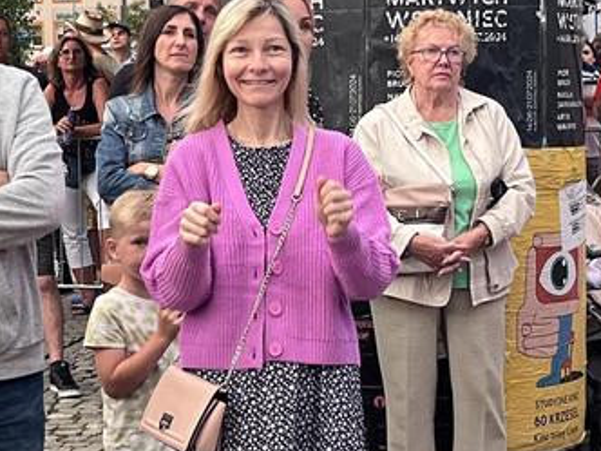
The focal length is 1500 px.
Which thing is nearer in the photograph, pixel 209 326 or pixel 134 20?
pixel 209 326

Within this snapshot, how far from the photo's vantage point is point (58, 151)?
13.1ft

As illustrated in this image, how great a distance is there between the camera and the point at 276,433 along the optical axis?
3.90 metres

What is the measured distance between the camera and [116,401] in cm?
453

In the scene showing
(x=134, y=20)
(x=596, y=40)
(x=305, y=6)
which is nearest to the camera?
(x=305, y=6)

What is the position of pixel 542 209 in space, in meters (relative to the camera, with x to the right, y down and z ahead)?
(0.93, -0.06, 5.88)

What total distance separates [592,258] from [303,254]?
3.35 meters

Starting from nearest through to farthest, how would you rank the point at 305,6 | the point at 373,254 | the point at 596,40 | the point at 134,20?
the point at 373,254 → the point at 305,6 → the point at 596,40 → the point at 134,20

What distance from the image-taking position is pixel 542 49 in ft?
19.1

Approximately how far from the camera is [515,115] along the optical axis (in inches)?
229

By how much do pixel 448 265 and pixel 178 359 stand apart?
1.47 meters

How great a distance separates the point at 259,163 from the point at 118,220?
67cm

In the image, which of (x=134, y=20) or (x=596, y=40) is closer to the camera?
(x=596, y=40)

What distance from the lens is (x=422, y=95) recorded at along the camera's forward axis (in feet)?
18.0

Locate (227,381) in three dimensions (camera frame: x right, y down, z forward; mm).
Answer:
(-192, 407, 3934)

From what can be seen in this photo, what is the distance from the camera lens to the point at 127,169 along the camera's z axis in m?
6.17

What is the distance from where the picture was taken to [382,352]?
18.5 feet

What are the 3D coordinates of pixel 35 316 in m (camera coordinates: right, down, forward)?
(-0.69, 0.24, 3.89)

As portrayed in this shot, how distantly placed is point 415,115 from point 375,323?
2.61 ft

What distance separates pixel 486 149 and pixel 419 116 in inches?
10.6

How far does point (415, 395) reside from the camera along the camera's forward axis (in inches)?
220

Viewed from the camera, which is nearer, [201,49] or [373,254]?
[373,254]

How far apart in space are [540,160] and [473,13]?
64cm
